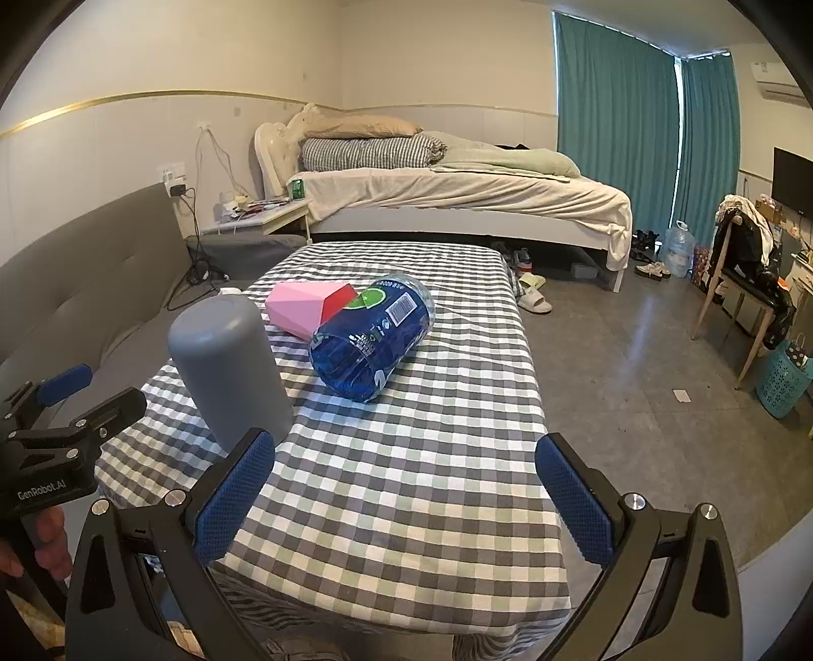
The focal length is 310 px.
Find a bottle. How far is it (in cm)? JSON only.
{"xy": [360, 345], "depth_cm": 21.2}
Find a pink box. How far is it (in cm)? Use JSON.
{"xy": [298, 308], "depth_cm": 28.5}
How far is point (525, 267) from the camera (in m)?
1.644
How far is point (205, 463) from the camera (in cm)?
18.6
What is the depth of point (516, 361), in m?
0.281
